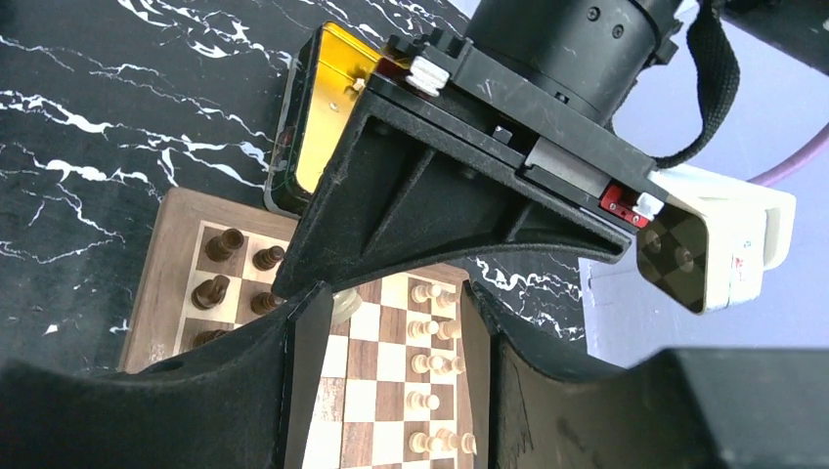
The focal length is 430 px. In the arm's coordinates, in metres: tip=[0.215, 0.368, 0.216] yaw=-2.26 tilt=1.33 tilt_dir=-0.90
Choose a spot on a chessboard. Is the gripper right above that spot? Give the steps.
Chessboard: pixel (392, 410)
Where the gripper would land: (212, 348)
Offset right in the picture ≈ 0.137 m
Offset up in the picture ≈ -0.041 m
Picture right, in the arm's axes = (cos(yaw), sin(yaw)) = (cos(-2.26), sin(-2.26)) = (-0.636, -0.772)
Picture up, in the arm's axes = (-sin(yaw), cos(yaw)) = (0.772, -0.636)
Move = offset right * picture right + offset up * picture up = 0.137 * (-0.636, -0.772) + (-0.041) * (0.772, -0.636) = (-0.119, -0.080) m
Goal = tip + move = (0.215, 0.368) + (-0.119, -0.080) = (0.096, 0.288) m
Length of the move = sqrt((-0.119)^2 + (-0.080)^2) = 0.143 m
Lined up (within 0.02 m)? 0.143 >= 0.02, so no
